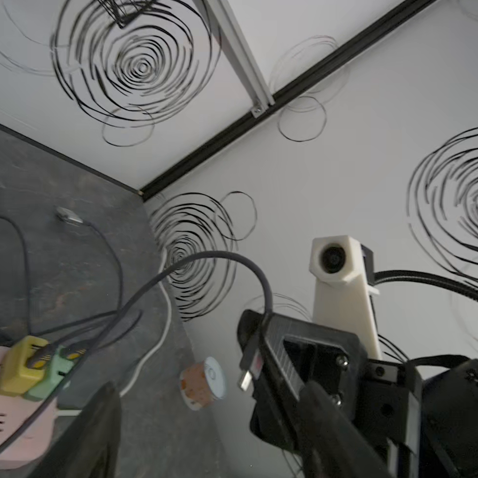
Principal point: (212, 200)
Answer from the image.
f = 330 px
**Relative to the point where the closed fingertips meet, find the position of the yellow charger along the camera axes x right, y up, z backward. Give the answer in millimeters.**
(-185, -104, -218)

